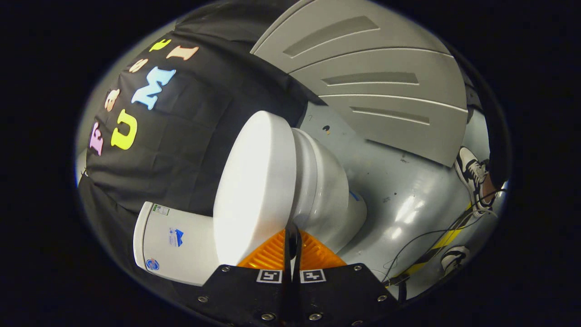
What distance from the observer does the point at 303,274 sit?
0.210 ft

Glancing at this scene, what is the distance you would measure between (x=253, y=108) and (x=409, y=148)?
0.904 meters

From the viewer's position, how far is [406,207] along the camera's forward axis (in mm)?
369

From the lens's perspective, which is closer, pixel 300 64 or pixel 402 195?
pixel 300 64

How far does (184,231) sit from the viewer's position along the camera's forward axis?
0.298 metres

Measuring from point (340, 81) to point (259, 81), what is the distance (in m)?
0.814

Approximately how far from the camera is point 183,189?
2.759 feet

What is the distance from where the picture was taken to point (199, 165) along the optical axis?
2.809 feet

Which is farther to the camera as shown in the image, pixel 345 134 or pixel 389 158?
pixel 345 134

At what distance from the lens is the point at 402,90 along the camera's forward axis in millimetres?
158

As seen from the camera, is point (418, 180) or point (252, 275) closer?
point (252, 275)

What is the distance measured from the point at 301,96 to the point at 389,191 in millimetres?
957

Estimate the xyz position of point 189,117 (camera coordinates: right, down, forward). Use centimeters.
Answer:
(-65.8, -37.6, 70.8)

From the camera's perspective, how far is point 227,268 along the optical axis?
63mm

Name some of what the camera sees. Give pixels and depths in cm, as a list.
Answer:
- grey ribbed panel [372,86]: 19.9 cm
- black cloth wall [181,136]: 72.7 cm

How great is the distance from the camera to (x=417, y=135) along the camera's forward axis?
251mm

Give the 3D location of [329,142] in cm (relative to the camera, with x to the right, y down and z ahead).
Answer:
(16.8, -14.9, 70.1)

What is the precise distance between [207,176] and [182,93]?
0.690 metres
